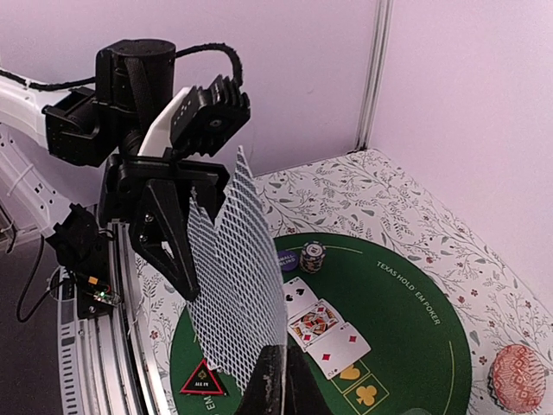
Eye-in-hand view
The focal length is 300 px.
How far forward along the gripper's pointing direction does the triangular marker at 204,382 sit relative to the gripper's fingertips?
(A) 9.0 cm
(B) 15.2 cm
B
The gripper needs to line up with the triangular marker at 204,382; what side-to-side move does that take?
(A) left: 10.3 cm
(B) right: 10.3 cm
A
